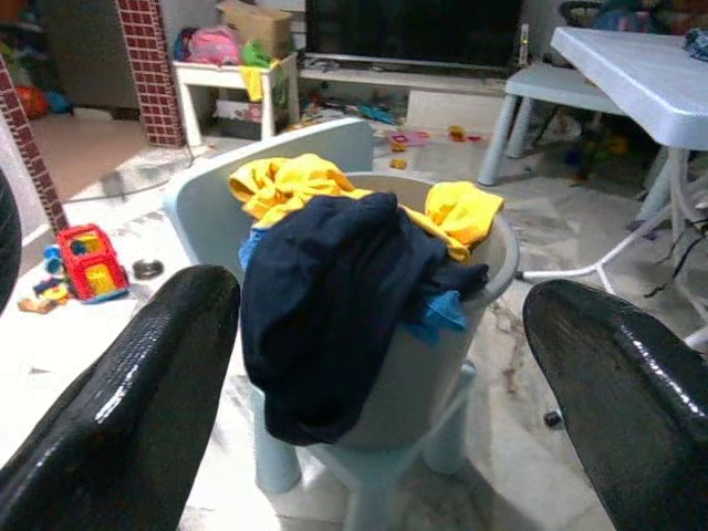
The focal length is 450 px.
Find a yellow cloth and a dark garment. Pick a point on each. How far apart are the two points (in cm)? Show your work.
Yellow cloth: pixel (273, 187), depth ≈ 53.3 cm
Dark garment: pixel (335, 273), depth ≈ 37.8 cm
Gap across the image ≈ 13.0 cm
Depth gap = 53.3 - 37.8 = 15.5 cm
Total distance = sqrt(gap across the image^2 + depth gap^2) = sqrt(13.0^2 + 15.5^2) = 20.2 cm
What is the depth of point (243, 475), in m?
0.88
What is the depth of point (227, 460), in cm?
90.2
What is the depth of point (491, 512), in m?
0.86
